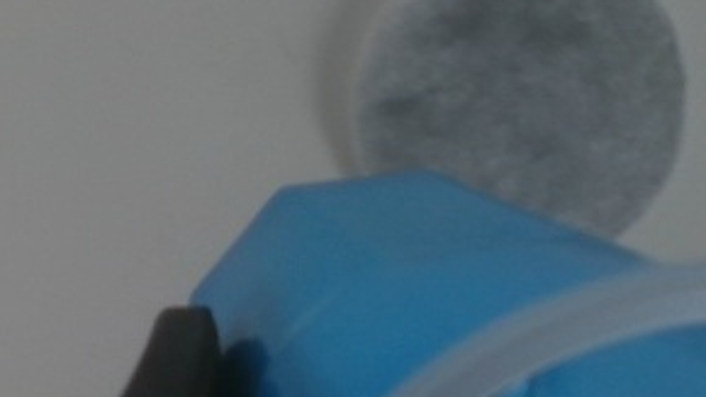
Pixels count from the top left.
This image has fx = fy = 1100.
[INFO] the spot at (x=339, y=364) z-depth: 10.4 centimeters
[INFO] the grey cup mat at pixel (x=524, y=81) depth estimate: 29.7 centimeters
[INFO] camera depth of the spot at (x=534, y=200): 29.9 centimeters
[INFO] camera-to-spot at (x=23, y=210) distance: 27.8 centimeters
